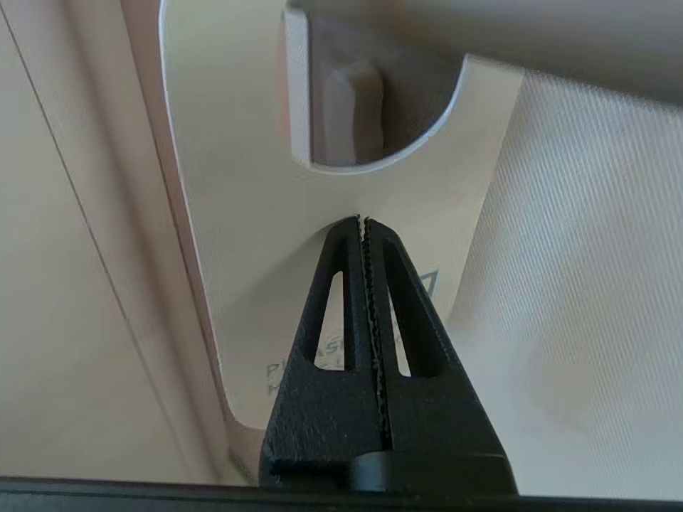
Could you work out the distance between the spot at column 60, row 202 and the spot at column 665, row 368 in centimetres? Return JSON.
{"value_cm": 50.1}
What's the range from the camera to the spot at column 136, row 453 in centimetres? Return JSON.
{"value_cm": 71.7}
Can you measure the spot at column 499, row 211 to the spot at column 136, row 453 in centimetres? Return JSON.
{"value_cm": 74.8}
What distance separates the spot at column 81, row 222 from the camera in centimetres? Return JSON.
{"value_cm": 47.9}
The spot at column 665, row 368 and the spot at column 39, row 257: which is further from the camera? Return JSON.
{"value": "spot at column 39, row 257"}
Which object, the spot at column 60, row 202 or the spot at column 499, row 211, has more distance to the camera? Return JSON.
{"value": "spot at column 60, row 202"}
